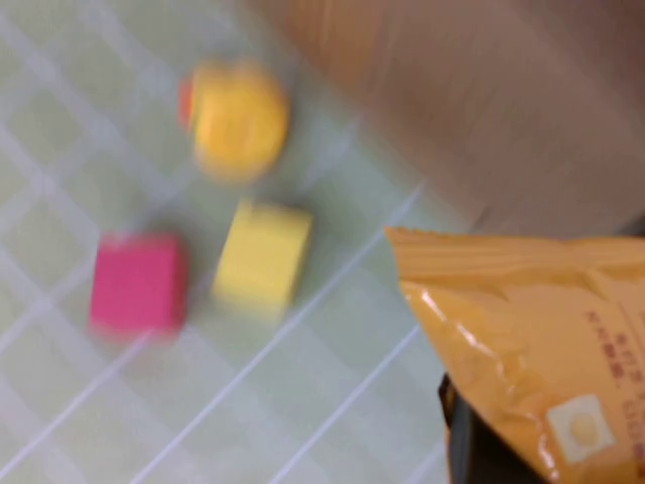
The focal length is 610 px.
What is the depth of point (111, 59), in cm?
32.5
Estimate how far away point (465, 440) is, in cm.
9.5
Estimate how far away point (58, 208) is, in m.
0.314
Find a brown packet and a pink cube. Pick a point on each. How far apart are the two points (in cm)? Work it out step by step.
Brown packet: pixel (560, 398), depth ≈ 8.3 cm
Pink cube: pixel (139, 269), depth ≈ 28.5 cm
Gap in the image plane ≈ 11.7 cm
Depth gap = 28.5 - 8.3 = 20.2 cm
Straight-line distance = √(gap in the image plane² + depth gap²) = √(11.7² + 20.2²) = 23.3 cm
